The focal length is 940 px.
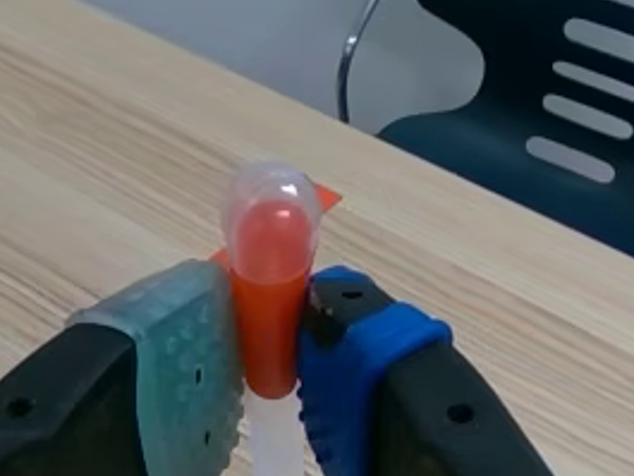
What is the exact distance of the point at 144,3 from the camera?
44.64 inches

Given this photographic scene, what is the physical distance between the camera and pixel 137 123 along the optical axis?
0.50 metres

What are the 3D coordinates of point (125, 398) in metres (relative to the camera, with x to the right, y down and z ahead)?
(-0.019, 0.016, 0.095)

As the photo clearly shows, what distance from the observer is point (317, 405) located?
108mm

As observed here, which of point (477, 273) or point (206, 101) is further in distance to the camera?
point (206, 101)

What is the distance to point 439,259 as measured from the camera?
44.9 cm

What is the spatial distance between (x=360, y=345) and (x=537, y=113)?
104.3 cm

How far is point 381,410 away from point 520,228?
39.9 centimetres

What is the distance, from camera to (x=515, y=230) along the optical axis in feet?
1.57

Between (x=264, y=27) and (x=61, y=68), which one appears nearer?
(x=61, y=68)

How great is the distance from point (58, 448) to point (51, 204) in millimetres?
366

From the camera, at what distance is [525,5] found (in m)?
0.99

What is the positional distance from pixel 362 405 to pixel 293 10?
1082mm

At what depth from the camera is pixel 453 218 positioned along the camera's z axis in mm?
477

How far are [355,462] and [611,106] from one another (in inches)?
39.99

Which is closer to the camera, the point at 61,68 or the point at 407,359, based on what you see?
the point at 407,359

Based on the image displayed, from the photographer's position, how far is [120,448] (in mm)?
94

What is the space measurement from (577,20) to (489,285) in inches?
25.33

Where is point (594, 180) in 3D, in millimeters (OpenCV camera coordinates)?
(324, -67, 1084)

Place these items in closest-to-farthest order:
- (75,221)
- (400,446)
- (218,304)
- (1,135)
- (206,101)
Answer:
(400,446) → (218,304) → (75,221) → (1,135) → (206,101)

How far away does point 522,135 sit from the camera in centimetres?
110.7

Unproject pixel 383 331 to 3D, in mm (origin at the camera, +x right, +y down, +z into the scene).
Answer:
(7, 10, 99)

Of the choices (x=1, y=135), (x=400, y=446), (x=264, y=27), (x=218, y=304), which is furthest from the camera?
(x=264, y=27)
